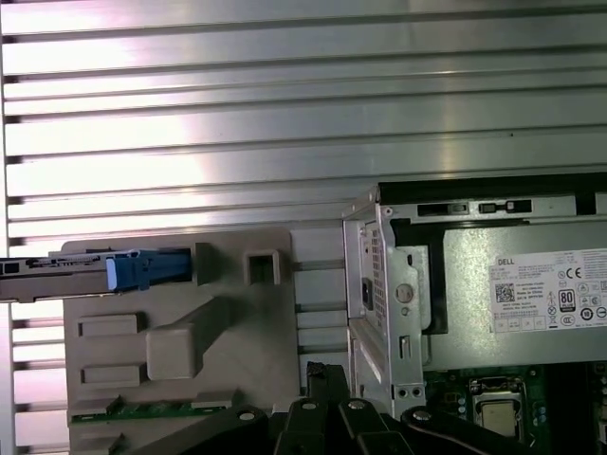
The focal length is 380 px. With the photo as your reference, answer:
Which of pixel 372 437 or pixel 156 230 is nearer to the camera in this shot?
pixel 372 437

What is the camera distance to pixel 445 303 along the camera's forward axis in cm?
19.1

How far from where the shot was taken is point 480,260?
20.2 centimetres

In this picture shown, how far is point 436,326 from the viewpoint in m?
0.19

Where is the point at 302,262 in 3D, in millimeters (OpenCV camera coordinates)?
(-2, 29, 360)

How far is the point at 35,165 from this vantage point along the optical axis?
0.36 metres

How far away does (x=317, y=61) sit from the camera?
0.37 meters

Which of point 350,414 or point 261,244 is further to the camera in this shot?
point 261,244

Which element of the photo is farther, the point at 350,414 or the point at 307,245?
the point at 307,245

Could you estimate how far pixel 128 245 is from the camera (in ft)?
1.16

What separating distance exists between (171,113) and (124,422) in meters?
0.29

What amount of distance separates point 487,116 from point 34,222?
0.45 m

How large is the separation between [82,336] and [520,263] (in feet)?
1.17

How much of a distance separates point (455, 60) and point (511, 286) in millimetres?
262

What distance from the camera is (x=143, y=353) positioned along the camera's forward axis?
0.35 metres

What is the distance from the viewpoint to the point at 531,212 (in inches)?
7.66

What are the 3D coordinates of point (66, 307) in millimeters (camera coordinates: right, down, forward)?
(-223, 71, 349)

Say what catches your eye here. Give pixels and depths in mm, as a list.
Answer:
- disk [58,279]: 204 mm
- blue carrier [151,269]: 240 mm
